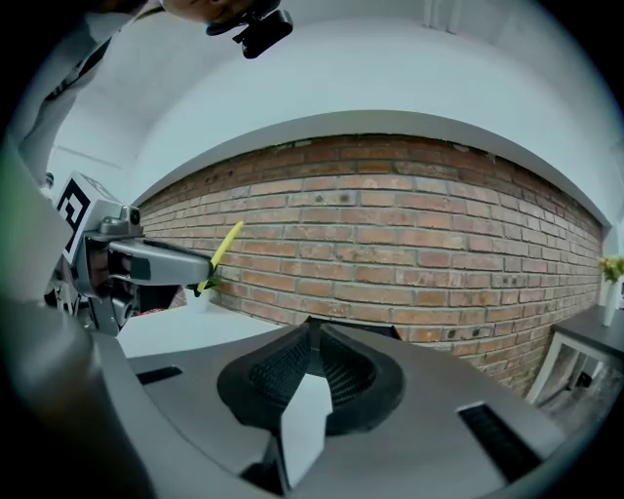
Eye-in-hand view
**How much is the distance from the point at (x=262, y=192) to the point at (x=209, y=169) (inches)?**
19.3

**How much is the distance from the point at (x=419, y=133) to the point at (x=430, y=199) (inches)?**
9.1

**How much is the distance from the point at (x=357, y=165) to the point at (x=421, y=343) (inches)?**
24.8

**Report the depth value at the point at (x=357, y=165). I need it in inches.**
17.9

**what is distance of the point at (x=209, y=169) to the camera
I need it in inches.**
27.3

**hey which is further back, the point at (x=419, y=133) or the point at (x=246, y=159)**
point at (x=246, y=159)

